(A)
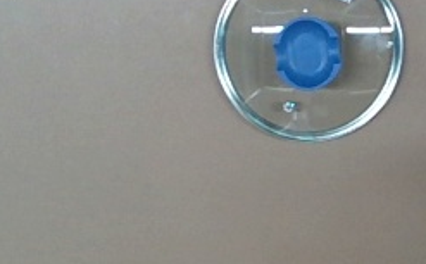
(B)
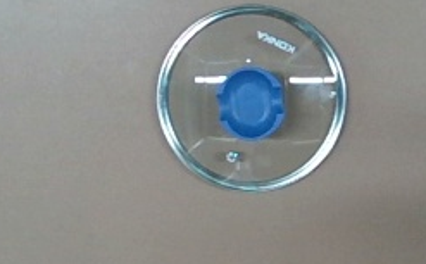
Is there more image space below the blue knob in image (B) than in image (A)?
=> no
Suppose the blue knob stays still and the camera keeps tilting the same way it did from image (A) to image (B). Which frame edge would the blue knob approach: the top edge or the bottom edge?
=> the bottom edge
